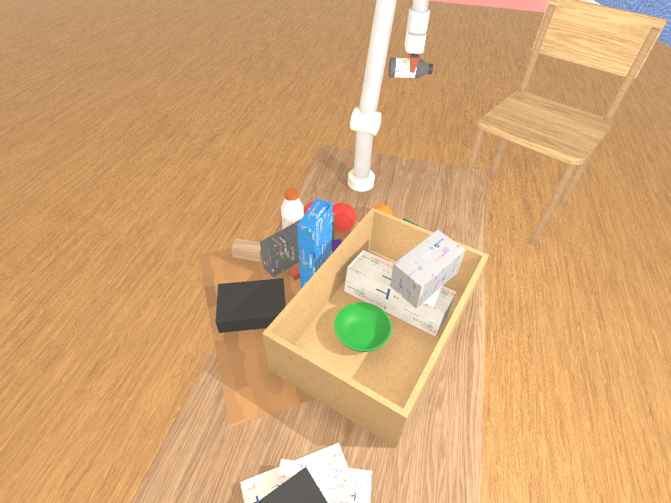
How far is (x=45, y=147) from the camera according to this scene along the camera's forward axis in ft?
7.708

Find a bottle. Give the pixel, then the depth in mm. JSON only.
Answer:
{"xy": [404, 68], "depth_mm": 1267}

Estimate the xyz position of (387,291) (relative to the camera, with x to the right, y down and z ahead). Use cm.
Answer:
(10.3, 7.8, 81.7)

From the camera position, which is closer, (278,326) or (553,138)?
(278,326)

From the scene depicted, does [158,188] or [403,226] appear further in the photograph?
[158,188]

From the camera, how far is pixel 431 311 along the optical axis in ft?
2.573

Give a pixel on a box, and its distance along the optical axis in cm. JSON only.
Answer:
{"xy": [249, 304], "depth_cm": 82.2}

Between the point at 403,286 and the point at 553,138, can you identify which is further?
the point at 553,138

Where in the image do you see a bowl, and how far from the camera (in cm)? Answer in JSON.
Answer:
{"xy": [362, 327], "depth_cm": 82.9}

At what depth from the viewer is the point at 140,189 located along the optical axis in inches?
82.81

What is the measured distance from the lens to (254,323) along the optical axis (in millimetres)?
813

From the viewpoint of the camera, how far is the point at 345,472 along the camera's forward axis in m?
0.624

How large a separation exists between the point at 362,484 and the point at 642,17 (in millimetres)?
1844

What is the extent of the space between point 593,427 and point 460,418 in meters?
0.900

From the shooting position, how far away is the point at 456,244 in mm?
775

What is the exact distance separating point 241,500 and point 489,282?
1.378 m

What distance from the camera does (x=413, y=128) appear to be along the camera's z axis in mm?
2581

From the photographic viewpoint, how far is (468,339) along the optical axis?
0.825 meters

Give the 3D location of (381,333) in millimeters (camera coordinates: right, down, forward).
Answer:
(89, 160, 815)

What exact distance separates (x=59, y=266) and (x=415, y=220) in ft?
4.988

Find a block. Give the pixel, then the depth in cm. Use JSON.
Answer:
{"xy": [247, 250], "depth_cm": 93.6}
